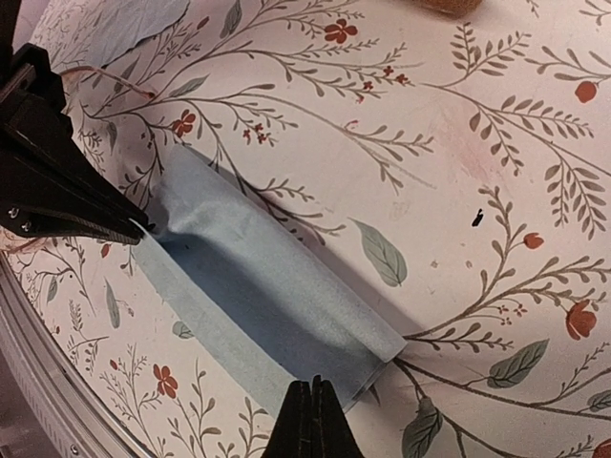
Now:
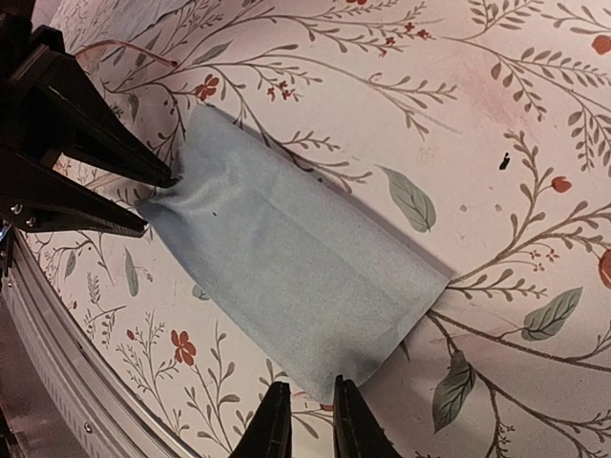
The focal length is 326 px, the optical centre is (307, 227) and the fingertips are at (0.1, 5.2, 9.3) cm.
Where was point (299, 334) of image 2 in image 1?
[275, 375]
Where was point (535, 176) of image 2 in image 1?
[507, 232]
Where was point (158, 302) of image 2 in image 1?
[140, 337]
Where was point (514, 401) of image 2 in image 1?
[479, 441]
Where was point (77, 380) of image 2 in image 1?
[61, 401]
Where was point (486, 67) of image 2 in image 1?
[465, 117]
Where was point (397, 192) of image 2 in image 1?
[369, 246]
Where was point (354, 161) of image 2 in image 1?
[328, 213]
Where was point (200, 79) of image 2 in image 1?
[177, 114]
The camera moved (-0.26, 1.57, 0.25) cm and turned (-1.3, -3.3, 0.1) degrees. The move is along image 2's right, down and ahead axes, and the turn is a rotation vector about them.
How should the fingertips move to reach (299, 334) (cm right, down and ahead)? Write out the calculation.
In image 1: (275, 375)
Lens distortion: too large to triangulate
Depth ≈ 11.6 cm
Right of the camera ≈ -0.3 cm
Down from the camera ≈ 4.0 cm
Offset = (right, down, depth) - fingertips = (-0.3, 4.0, 11.6) - (0.1, 5.2, 9.3) = (-0.4, -1.2, 2.3) cm
If I closed now, would that point be between the fingertips? no
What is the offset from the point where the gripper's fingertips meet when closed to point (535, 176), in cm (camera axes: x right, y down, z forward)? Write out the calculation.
In image 1: (507, 232)
Lens distortion: too large to triangulate
Depth ≈ 8.4 cm
Right of the camera ≈ 7.2 cm
Down from the camera ≈ -1.6 cm
Offset = (right, down, depth) - fingertips = (7.2, -1.6, 8.4) - (0.1, 5.2, 9.3) = (7.1, -6.8, -0.9) cm
If I closed now, would that point be between the fingertips? no
